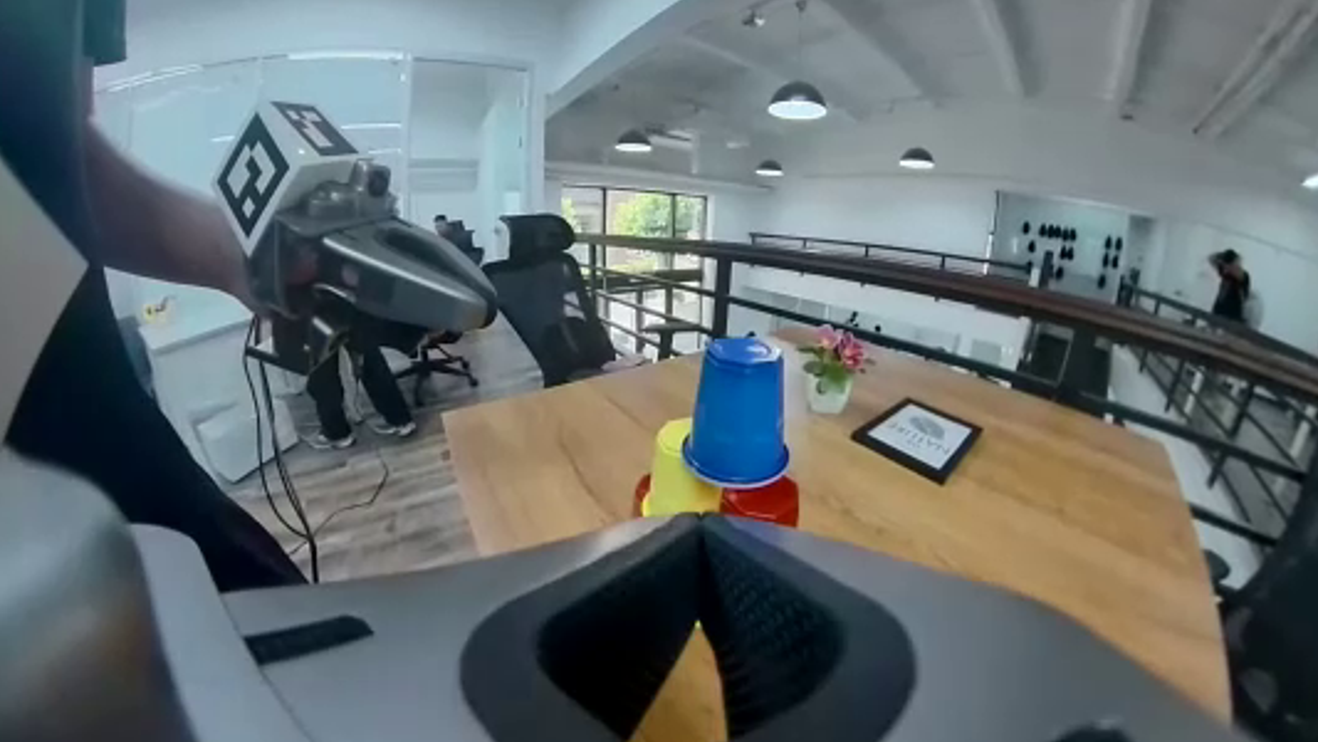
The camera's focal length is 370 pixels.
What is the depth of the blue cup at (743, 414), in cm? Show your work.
True span ≈ 5.5 cm
Edges: (693, 414), (782, 414)
Apparent span = 782 - 693 = 89 px
Depth = focal length * true span / apparent span = 370 * 5.5 / 89 = 22.9 cm
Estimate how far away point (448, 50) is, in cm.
205.7
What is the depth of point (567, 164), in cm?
503.5
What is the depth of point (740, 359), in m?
0.217
